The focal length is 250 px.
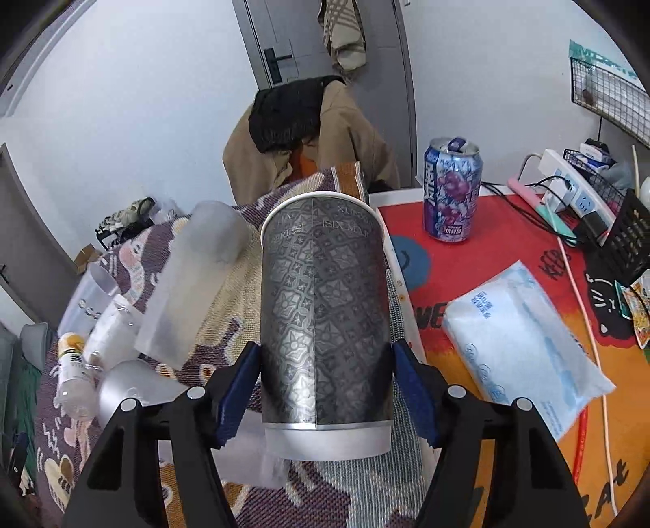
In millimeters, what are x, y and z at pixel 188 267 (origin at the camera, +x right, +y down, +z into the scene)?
(-150, -12, 246)

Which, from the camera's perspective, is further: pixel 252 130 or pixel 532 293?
pixel 252 130

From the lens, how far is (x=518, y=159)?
565mm

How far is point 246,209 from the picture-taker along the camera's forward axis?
1.058ft

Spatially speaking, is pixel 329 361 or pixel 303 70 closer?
pixel 329 361

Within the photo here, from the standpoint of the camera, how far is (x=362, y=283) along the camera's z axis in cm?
10.9

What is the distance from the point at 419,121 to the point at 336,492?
1668 mm

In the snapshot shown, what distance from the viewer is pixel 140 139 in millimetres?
1146

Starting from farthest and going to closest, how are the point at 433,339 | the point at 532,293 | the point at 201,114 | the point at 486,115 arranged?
the point at 201,114
the point at 486,115
the point at 433,339
the point at 532,293

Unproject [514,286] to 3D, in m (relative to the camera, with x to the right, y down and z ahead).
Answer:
(0.132, 0.006, 0.137)

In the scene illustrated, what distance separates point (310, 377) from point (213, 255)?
0.697 feet

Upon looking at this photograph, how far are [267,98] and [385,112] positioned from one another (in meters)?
0.926

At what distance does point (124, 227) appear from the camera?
4.769ft

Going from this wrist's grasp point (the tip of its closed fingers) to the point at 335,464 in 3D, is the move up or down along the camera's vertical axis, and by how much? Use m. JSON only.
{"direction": "down", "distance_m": 0.099}

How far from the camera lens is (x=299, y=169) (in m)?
0.734

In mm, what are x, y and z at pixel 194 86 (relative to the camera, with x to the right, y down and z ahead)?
(-774, -1138, 998)

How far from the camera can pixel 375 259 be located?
119mm

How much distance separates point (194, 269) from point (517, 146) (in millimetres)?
923

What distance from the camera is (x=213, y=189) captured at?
155.7 centimetres

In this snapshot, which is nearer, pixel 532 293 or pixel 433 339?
pixel 532 293

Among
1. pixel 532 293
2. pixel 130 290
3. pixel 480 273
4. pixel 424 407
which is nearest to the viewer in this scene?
pixel 424 407

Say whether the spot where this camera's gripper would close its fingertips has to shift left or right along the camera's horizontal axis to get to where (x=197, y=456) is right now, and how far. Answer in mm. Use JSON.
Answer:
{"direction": "left", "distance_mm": 33}

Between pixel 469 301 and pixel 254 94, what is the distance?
1535mm

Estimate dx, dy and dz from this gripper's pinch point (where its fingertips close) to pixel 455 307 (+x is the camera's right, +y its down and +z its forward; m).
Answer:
(0.095, -0.015, 0.036)

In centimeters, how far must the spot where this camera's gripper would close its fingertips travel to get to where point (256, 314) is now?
14.3

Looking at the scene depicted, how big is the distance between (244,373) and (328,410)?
0.035m

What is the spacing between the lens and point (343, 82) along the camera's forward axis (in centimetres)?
55.7
